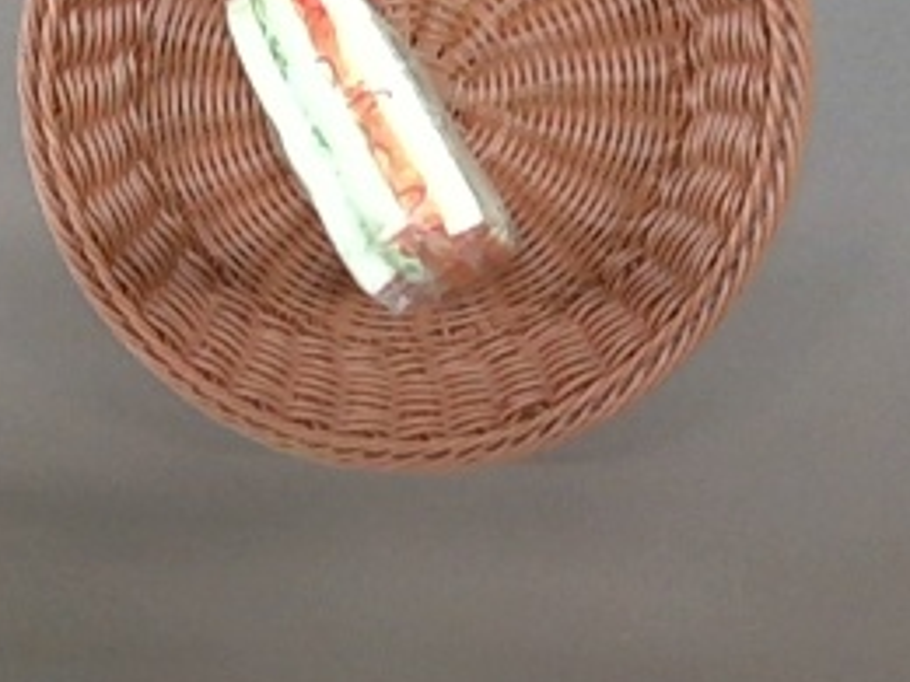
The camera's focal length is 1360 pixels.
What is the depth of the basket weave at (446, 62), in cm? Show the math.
Actual span ≈ 28.7 cm
Opposite edges: (22, 62), (806, 62)
Span in the image = 806 - 22 = 784 px
Depth = focal length · actual span / span in the image = 1360 · 28.7 / 784 = 49.8 cm
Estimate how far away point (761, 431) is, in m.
0.599
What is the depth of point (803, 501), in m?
0.610
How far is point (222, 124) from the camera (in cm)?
55.1
